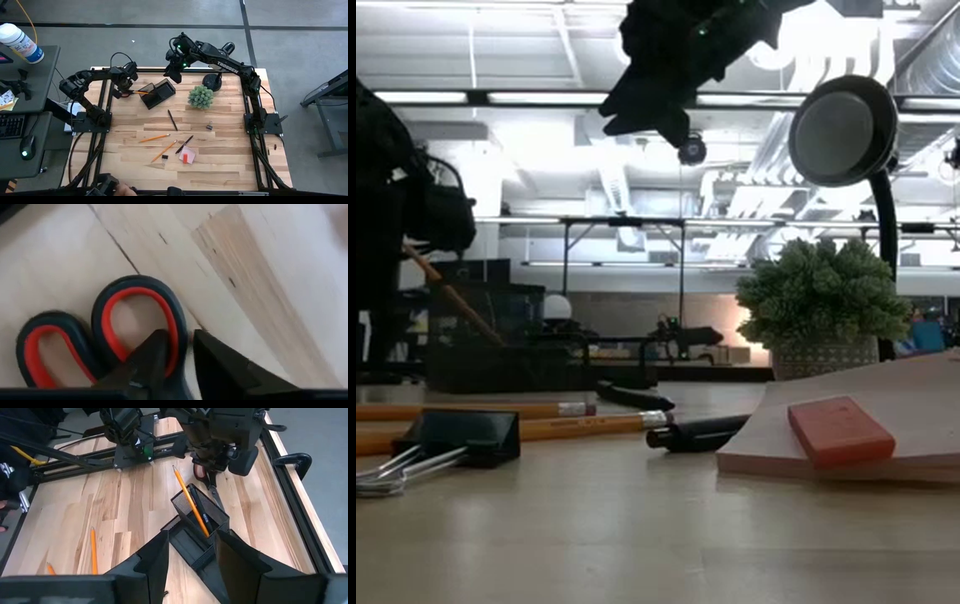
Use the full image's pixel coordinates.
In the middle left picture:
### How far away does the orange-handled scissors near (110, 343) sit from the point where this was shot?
9.4 centimetres

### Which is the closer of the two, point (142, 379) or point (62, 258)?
point (142, 379)

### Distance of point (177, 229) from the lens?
9.9 centimetres

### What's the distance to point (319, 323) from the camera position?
11.5 centimetres

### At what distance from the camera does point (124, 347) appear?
9.9 centimetres

